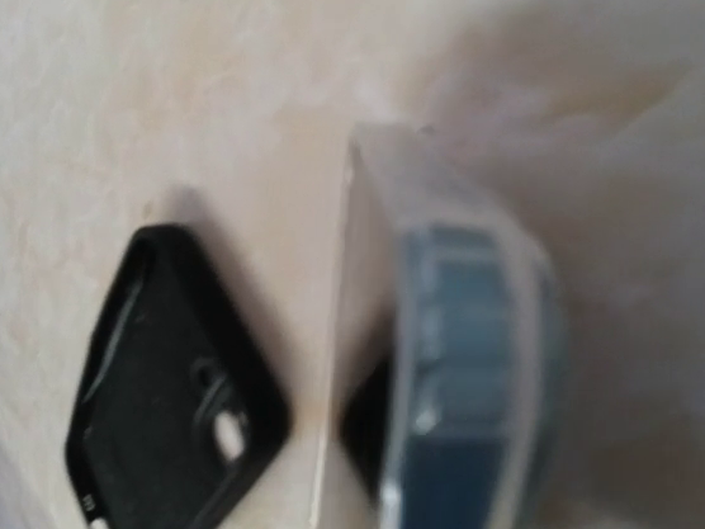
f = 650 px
pixel (195,3) depth from viewpoint (cm): 16.6
pixel (600,396) observed depth (cm): 9.6
range pixel (195,3) to pixel (29,282) (cm): 19.1
